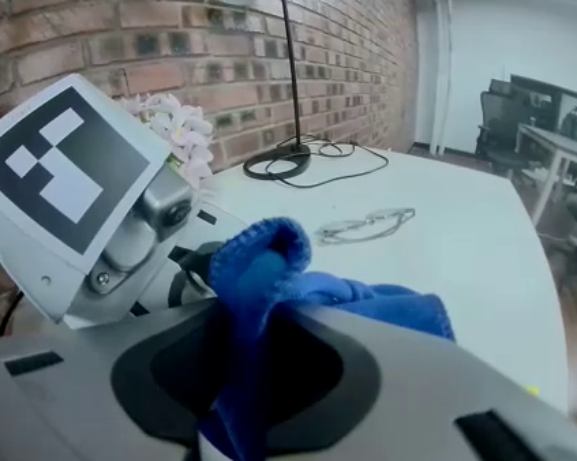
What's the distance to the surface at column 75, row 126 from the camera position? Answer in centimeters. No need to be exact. Approx. 5 centimeters.
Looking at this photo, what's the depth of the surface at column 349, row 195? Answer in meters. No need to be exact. Approx. 0.34 meters.
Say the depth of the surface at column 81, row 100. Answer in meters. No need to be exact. Approx. 0.05 meters.
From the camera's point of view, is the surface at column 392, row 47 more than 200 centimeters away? No.
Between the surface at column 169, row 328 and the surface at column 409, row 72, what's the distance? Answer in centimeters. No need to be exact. Approx. 291 centimeters.
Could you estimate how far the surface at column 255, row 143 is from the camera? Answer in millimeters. Approx. 508 millimeters.
